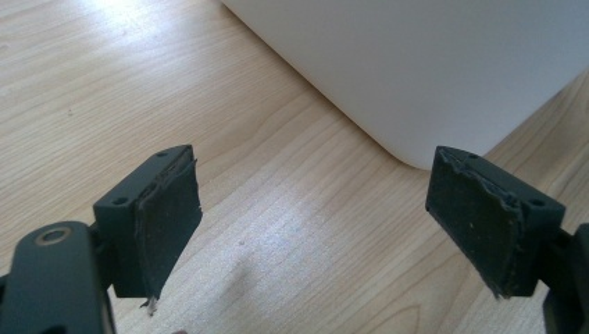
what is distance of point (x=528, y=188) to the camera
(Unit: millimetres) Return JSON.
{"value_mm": 74}
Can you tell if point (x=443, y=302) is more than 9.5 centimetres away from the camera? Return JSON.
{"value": true}
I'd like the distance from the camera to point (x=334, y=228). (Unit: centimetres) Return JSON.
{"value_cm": 15.4}
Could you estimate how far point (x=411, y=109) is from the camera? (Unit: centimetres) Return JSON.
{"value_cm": 15.0}
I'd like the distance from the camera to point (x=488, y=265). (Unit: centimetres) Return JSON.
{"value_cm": 7.9}
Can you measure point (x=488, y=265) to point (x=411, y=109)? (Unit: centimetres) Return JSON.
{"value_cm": 9.0}
